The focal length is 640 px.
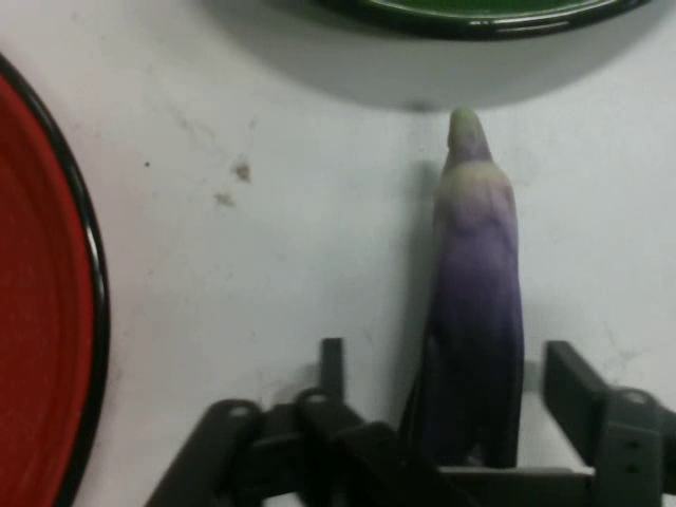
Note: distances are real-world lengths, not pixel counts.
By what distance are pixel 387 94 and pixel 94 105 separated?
104mm

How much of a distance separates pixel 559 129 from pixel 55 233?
0.567 ft

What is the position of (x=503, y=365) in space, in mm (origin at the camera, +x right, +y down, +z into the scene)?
(45, 31, 176)

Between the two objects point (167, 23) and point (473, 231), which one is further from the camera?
point (167, 23)

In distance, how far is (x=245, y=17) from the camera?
23.3cm

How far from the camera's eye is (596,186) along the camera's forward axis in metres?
0.22

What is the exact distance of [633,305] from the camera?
214 millimetres

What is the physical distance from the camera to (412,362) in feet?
0.70

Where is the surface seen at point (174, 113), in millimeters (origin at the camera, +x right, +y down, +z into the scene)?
(-58, -50, 229)

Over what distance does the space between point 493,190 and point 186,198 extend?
0.11 m

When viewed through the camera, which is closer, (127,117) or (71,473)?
(71,473)

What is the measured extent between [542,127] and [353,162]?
67 mm

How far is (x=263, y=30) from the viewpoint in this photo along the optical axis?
0.23m

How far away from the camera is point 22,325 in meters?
0.21

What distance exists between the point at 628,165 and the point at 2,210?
0.21 metres

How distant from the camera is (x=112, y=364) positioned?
0.21m

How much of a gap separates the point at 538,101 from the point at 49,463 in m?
0.20

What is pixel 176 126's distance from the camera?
0.23 metres

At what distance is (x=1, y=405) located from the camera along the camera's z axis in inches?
8.19

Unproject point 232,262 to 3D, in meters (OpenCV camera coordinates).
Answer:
(-0.036, 0.003, 0.220)

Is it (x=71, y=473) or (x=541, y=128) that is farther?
(x=541, y=128)
